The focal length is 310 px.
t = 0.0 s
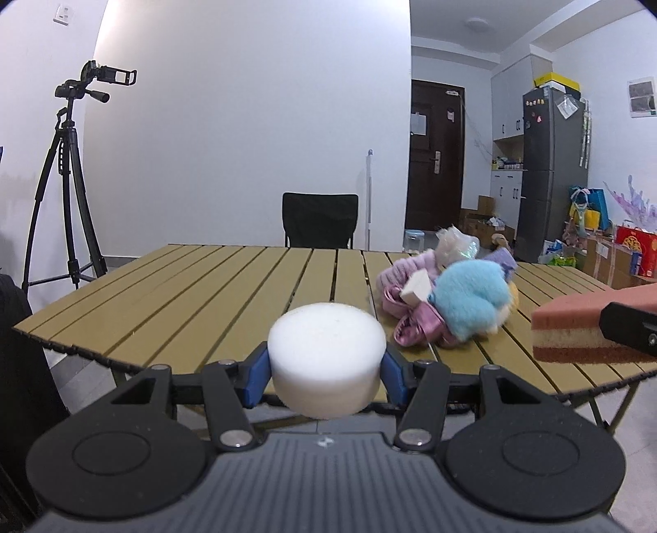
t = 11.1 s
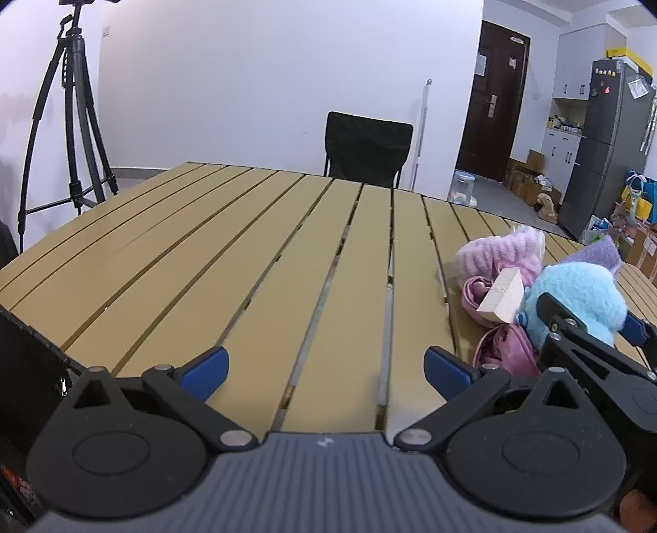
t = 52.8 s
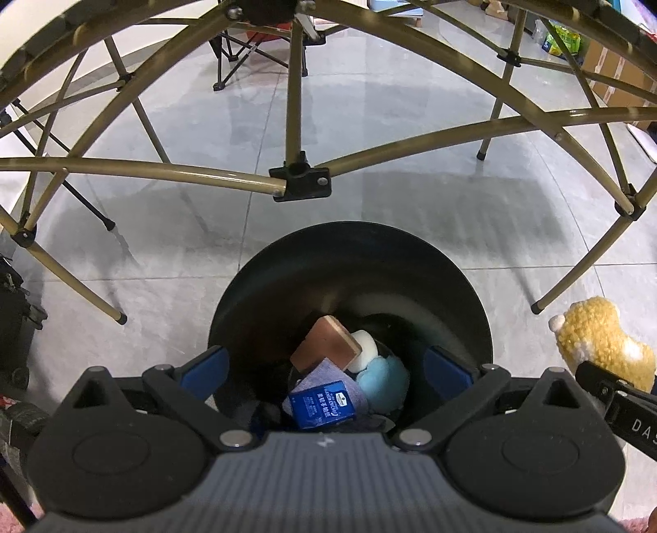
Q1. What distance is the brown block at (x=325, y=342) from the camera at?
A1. 0.413 m

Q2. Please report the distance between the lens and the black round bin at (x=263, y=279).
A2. 0.275 m

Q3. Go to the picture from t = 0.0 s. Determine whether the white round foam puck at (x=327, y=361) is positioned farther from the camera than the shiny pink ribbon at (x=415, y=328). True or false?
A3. False

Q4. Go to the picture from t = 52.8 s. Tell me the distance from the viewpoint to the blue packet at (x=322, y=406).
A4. 0.363 m

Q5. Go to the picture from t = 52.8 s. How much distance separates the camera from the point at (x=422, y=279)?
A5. 0.280 m

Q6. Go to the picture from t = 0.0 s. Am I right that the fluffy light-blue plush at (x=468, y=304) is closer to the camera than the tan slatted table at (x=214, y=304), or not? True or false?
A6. True

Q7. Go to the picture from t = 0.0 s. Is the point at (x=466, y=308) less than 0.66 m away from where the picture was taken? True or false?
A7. True

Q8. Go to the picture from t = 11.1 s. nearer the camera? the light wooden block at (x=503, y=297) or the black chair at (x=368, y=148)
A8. The light wooden block

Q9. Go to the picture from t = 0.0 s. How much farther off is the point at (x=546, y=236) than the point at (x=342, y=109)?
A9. 0.586 m

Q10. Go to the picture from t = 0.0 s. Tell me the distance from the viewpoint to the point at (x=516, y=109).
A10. 2.891 m

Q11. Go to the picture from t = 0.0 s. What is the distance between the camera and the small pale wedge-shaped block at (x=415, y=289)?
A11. 0.334 m

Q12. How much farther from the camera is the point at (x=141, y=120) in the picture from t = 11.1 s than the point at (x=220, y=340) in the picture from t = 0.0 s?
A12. 1.456 m

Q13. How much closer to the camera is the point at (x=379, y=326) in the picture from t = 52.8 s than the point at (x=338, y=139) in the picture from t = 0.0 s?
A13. 1.338 m

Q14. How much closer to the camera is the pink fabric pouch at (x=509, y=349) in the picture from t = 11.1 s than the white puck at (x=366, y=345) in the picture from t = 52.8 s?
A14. 0.238 m

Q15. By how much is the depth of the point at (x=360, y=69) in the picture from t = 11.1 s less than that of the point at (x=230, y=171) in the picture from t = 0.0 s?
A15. 0.451 m

